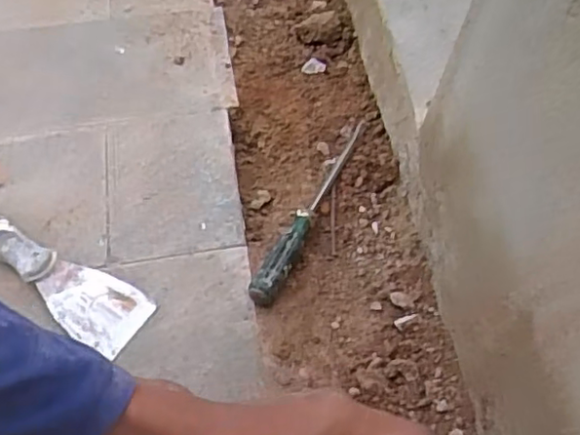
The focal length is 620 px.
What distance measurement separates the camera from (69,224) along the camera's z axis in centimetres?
53.2

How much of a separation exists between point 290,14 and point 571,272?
0.49 m

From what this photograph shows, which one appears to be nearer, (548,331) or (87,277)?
(548,331)

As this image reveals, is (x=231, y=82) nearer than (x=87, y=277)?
No

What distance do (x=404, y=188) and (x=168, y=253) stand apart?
8.36 inches

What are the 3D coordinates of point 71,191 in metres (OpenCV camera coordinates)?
(-0.190, -0.023, 0.547)

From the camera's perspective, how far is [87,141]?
22.65 inches

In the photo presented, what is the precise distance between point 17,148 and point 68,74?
0.10 metres

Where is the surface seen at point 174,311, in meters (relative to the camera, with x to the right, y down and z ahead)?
(-0.090, 0.073, 0.487)

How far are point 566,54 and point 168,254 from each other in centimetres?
34.1

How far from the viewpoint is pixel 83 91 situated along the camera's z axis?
608 millimetres

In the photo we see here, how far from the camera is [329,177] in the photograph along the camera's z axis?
55.2 centimetres

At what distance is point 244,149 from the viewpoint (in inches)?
23.81

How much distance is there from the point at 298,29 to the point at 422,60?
174mm

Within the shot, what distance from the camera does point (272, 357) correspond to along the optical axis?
469 mm

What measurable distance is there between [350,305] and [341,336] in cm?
2.6

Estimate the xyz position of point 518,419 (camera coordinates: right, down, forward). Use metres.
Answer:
(0.142, 0.125, 0.381)

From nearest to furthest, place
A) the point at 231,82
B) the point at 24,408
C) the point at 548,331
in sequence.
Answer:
the point at 24,408 → the point at 548,331 → the point at 231,82

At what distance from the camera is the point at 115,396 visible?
284mm

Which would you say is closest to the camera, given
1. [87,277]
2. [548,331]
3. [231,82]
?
[548,331]

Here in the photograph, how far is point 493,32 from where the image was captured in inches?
14.12

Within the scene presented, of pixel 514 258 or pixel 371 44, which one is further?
pixel 371 44

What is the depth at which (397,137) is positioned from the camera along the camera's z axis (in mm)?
565
